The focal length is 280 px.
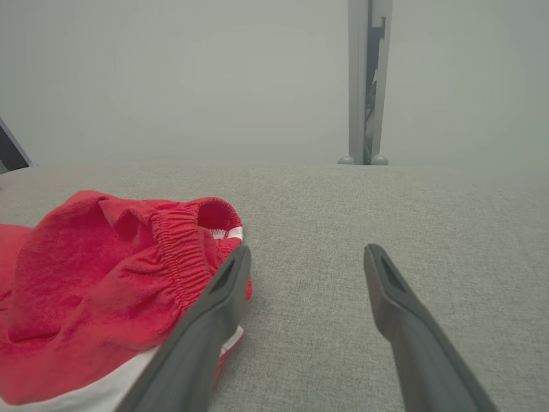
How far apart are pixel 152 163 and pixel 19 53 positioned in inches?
22.32

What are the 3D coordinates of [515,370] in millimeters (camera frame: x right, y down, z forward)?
(129, 88, 128)

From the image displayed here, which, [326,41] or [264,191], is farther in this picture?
[326,41]

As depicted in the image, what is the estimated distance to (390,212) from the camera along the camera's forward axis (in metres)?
0.258

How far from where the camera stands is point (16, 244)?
0.710 feet

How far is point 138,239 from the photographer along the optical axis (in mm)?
161

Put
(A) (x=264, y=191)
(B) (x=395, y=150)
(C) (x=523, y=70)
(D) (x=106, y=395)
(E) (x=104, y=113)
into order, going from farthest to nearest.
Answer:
(E) (x=104, y=113) > (B) (x=395, y=150) > (C) (x=523, y=70) > (A) (x=264, y=191) > (D) (x=106, y=395)

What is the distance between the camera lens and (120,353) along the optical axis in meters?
0.137

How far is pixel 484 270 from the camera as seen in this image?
0.603ft

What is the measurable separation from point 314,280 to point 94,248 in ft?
0.483

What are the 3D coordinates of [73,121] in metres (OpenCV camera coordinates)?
(-0.529, -0.220, 0.800)

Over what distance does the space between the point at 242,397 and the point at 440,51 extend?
60.7cm

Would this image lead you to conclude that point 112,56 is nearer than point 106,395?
No

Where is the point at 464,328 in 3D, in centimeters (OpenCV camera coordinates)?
(11.3, 7.3, 15.1)

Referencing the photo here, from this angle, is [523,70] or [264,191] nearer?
[264,191]

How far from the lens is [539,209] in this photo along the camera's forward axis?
0.235 m

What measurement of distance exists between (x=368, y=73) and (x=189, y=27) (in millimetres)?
365

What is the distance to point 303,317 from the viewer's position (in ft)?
0.579

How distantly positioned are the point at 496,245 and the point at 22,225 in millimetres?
479

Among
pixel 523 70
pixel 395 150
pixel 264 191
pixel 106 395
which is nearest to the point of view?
pixel 106 395

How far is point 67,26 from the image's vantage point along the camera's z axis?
2.144 ft

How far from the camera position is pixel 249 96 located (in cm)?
64.1

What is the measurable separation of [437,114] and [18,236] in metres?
0.654
